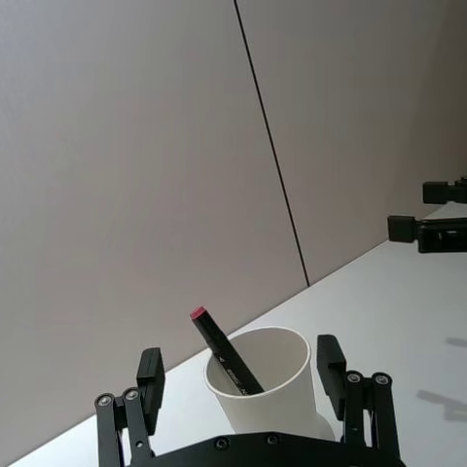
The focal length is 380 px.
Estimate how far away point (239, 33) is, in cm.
50.6
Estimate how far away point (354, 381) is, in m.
0.158
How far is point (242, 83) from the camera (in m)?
0.520
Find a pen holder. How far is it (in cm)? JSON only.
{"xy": [275, 352], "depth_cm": 34.1}
